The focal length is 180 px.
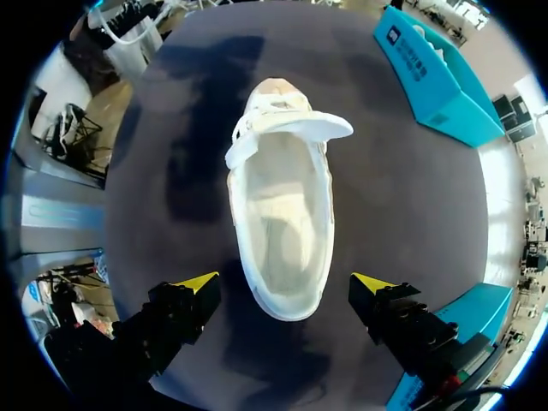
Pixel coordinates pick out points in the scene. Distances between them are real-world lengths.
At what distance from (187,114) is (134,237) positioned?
0.751 feet

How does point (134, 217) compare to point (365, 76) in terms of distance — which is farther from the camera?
point (365, 76)

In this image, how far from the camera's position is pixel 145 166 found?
23.1cm

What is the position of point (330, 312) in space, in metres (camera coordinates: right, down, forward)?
(0.066, 0.153, 0.232)

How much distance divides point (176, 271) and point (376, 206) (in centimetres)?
31.6

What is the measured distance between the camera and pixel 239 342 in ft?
0.719

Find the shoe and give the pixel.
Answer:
(278, 197)

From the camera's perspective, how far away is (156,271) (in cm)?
22.0

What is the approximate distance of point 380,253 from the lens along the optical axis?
24.4cm

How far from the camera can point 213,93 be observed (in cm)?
25.0

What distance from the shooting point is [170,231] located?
0.227 metres

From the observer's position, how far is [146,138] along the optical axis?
9.26 inches

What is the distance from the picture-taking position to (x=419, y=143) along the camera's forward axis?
266 mm

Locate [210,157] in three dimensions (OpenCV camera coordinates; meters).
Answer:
(-0.111, -0.078, 0.240)

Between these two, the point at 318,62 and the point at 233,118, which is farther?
the point at 318,62

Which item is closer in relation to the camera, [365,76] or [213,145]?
[213,145]

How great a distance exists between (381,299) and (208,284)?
0.091m

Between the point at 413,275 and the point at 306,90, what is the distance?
0.373 meters
